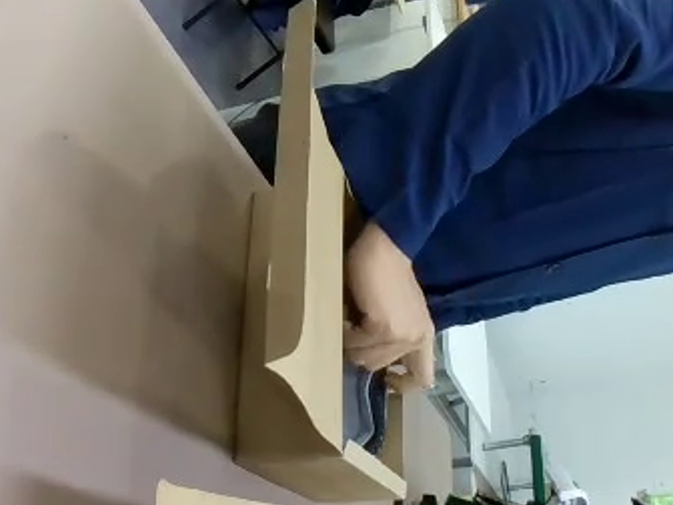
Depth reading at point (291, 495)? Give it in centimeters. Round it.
60
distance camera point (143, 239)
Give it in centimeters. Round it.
46
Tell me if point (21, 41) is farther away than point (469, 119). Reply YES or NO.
NO.
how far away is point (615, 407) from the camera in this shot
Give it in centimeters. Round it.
394
